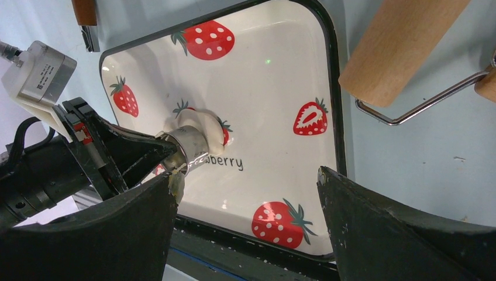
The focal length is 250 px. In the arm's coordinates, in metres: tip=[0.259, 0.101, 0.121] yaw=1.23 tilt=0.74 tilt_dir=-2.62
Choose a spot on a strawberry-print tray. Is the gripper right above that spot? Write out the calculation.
Strawberry-print tray: pixel (236, 67)
Where the gripper would land: (315, 121)
Gap right in the picture: about -0.086 m
Gap up in the picture: about 0.040 m
Picture right, in the arm's axes = (cos(yaw), sin(yaw)) = (cos(1.23), sin(1.23)) = (0.334, 0.942)
Picture up, in the arm's axes = (-sin(yaw), cos(yaw)) = (-0.942, 0.334)
Move = gap right * picture right + gap up * picture up = -0.086 * (0.334, 0.942) + 0.040 * (-0.942, 0.334) = (-0.066, -0.068) m
Target = tip + move = (0.259, 0.101) + (-0.066, -0.068) = (0.193, 0.033) m
Length of the move = sqrt((-0.066)^2 + (-0.068)^2) = 0.095 m
Lined up (within 0.02 m)? 0.095 >= 0.02, so no
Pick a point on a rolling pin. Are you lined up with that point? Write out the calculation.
Rolling pin: pixel (410, 24)
Where the gripper would land: (315, 121)
Gap right in the picture: about 0.061 m
Gap up in the picture: about 0.079 m
Picture right, in the arm's axes = (cos(yaw), sin(yaw)) = (cos(1.23), sin(1.23)) = (0.334, 0.942)
Picture up, in the arm's axes = (-sin(yaw), cos(yaw)) = (-0.942, 0.334)
Move = gap right * picture right + gap up * picture up = 0.061 * (0.334, 0.942) + 0.079 * (-0.942, 0.334) = (-0.054, 0.084) m
Target = tip + move = (0.259, 0.101) + (-0.054, 0.084) = (0.205, 0.185) m
Length of the move = sqrt((-0.054)^2 + 0.084^2) = 0.100 m
Lined up (within 0.02 m)? 0.100 >= 0.02, so no
